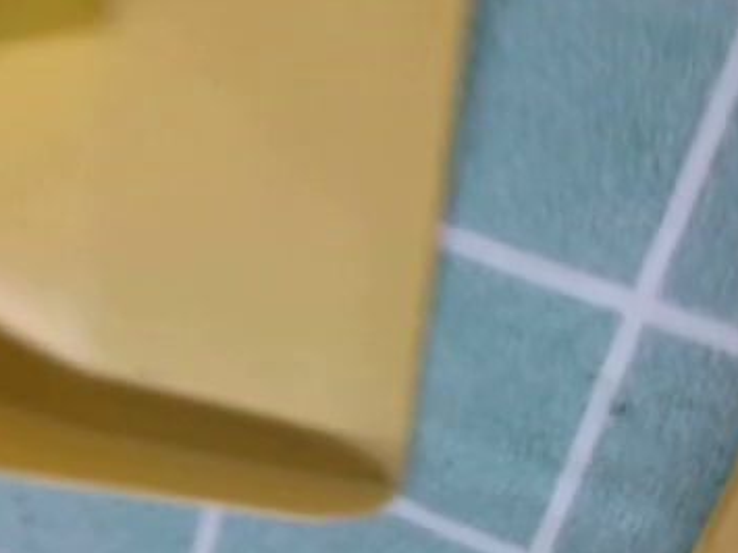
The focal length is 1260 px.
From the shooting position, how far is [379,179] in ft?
0.567

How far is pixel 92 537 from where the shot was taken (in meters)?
0.199

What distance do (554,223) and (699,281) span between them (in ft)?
0.066

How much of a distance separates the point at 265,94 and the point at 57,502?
0.075 meters

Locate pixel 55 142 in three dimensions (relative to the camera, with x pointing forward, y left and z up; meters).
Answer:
(0.183, 0.045, 0.019)

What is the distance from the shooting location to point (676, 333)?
6.60 inches

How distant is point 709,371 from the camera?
0.168 metres

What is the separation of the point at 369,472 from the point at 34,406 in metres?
0.054

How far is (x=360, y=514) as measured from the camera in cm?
18.6

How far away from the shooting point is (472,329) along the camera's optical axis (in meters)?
0.175

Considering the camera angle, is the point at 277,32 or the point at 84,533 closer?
the point at 277,32

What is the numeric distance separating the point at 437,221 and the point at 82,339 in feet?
0.190

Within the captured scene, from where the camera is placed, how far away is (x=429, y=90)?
169mm

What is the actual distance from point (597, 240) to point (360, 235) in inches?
1.26

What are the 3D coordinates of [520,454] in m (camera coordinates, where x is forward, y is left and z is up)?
(0.177, -0.021, -0.025)

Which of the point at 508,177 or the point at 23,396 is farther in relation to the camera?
the point at 23,396

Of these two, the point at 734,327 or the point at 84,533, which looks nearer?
the point at 734,327

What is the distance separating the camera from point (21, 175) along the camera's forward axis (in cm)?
18.6

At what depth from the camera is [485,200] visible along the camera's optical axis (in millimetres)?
170

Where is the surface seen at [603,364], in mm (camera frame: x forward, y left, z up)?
(171, -32, -12)

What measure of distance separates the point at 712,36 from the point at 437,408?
2.38 inches
